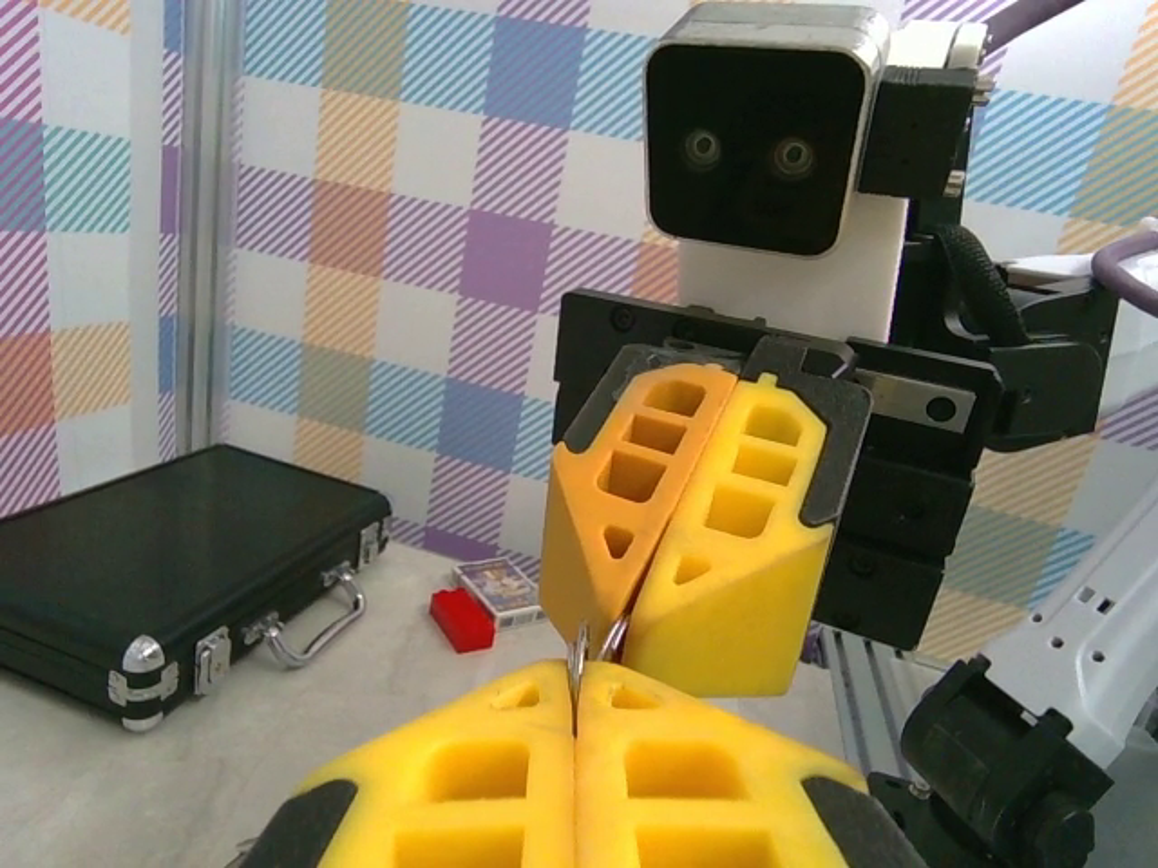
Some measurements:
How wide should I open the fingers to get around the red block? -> about 0.037 m
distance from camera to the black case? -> about 0.478 m
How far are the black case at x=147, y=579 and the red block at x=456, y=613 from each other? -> about 0.231 m
